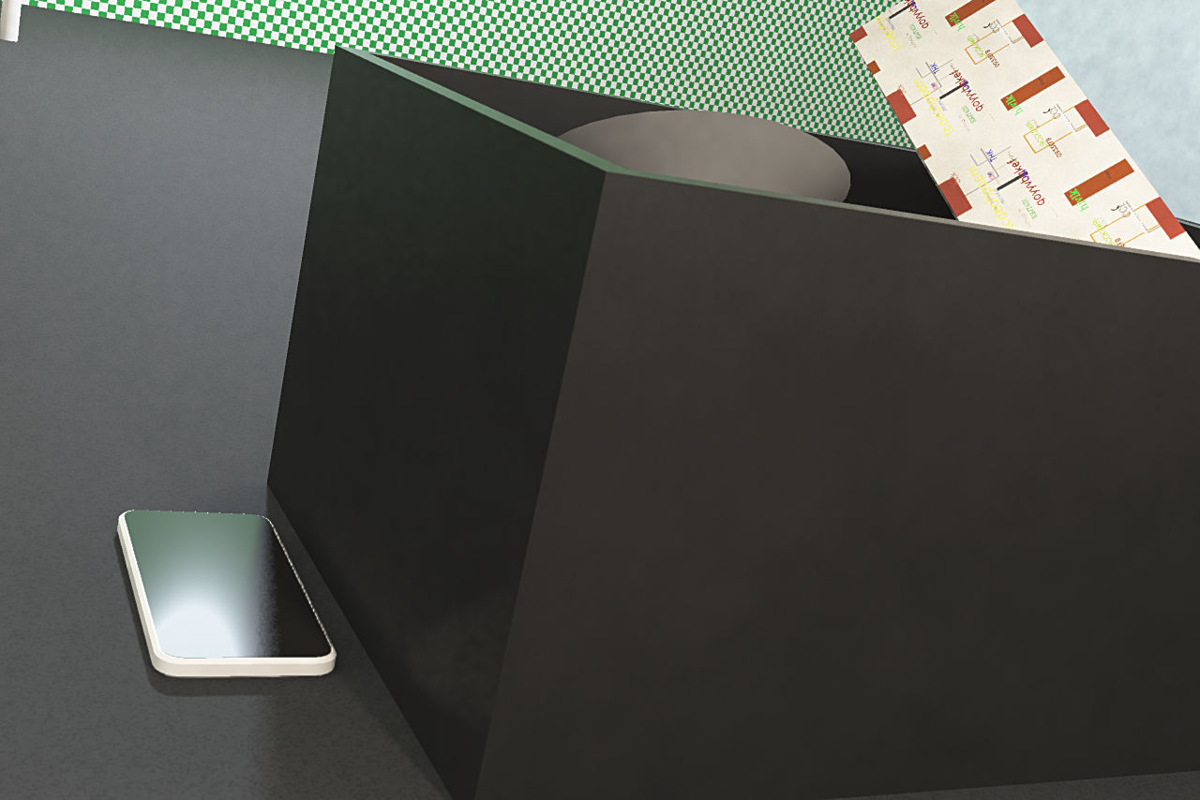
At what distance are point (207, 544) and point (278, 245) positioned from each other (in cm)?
68.7

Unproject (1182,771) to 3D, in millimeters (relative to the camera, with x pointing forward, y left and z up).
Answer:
(634, -254, -162)

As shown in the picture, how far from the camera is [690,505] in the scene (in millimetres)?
474

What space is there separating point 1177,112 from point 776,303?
13.302 ft

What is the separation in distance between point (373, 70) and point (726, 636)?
29.0 cm

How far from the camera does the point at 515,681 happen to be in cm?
46.8

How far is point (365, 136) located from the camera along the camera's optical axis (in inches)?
24.67

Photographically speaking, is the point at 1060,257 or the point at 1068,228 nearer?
the point at 1060,257

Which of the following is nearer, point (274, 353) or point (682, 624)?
point (682, 624)

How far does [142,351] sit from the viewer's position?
2.956ft

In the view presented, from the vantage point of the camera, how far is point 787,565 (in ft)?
1.64

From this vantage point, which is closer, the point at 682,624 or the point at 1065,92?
the point at 682,624

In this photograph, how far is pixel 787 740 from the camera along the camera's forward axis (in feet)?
1.73

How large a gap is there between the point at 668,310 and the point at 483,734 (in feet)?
0.50

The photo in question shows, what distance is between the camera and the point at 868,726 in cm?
54.3

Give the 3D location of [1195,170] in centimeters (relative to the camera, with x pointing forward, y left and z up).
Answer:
(406.9, -166.7, 64.1)

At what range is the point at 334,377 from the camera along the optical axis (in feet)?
2.11

